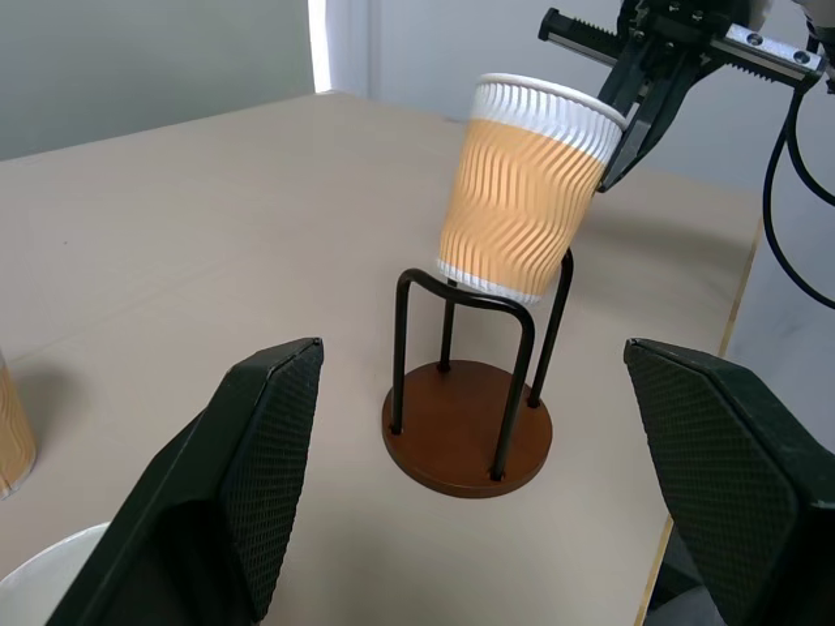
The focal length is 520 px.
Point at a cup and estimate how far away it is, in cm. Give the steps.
Pixel: (540, 142)
Opposite edges: (496, 294), (557, 85)
Apparent size = √((557 - 496)² + (294 - 85)²) = 218 px
True size ≈ 8.9 cm
Depth = focal length × true size / apparent size = 520 × 8.9 / 218 = 21.2 cm
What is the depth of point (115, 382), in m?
0.32
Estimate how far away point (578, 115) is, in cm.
19.8
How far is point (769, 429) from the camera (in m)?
0.07
